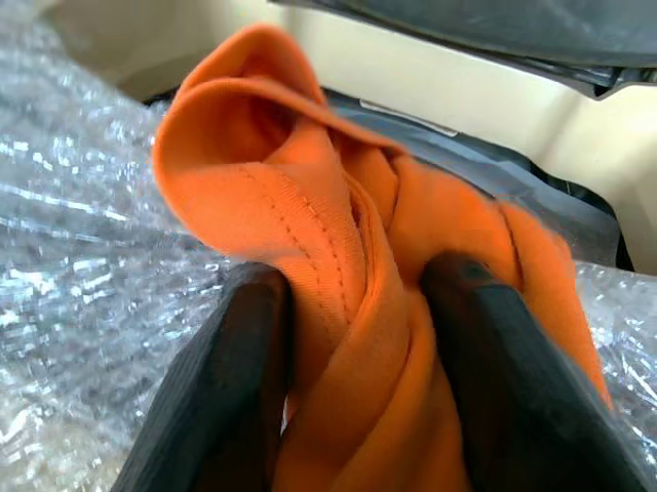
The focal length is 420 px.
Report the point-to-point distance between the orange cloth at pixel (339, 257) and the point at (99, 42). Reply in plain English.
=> About 11.2 inches.
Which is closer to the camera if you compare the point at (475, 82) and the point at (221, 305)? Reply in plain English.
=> The closer one is the point at (221, 305).
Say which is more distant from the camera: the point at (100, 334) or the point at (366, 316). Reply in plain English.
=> I think the point at (100, 334).
